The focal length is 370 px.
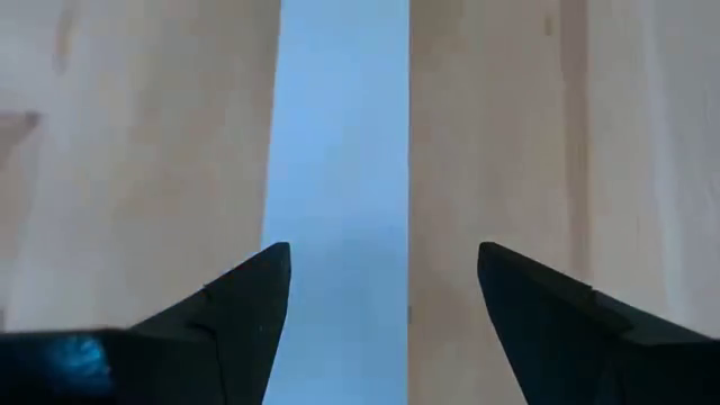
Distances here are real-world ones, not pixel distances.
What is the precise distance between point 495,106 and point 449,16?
0.057 m

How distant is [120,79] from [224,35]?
0.059m

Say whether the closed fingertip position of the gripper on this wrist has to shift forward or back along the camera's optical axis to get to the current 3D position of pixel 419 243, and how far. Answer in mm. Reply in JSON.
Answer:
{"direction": "forward", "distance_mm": 66}

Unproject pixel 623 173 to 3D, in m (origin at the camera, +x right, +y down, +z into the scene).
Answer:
(0.134, -0.015, 0.183)

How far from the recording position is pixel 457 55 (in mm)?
195

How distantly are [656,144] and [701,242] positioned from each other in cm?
5.2

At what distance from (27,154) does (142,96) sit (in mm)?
62

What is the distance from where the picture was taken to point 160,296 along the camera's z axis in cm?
16.8

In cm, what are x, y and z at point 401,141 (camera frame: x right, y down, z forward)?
(1.3, -1.8, 10.9)

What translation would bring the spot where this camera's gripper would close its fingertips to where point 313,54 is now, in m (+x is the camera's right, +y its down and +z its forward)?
(-0.025, -0.066, 0.008)

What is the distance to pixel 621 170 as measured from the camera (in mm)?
183

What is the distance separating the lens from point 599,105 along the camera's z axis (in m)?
0.190

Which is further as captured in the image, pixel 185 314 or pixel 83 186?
pixel 83 186

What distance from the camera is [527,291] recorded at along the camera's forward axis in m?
0.084

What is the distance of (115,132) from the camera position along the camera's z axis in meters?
0.184

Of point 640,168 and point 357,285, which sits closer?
point 357,285

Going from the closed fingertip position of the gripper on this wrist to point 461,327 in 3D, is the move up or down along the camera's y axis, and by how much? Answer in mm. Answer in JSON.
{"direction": "down", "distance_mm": 39}

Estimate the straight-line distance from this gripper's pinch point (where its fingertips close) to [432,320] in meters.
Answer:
0.074

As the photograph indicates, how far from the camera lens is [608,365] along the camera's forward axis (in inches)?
2.45

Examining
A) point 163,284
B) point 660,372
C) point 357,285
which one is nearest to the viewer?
point 660,372

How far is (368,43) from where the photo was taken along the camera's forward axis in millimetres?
119

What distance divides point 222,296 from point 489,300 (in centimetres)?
7.2

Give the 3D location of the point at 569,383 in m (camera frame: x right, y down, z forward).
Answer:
(0.042, 0.035, 0.071)

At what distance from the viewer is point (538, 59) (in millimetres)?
195

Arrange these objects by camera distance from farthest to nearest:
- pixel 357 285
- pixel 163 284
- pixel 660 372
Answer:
pixel 163 284 > pixel 357 285 > pixel 660 372

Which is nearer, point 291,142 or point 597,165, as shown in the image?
point 291,142
